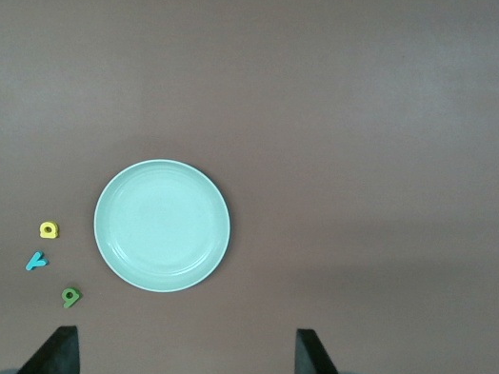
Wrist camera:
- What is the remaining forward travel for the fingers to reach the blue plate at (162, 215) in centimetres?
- about 39.3 cm
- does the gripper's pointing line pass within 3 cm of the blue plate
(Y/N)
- N
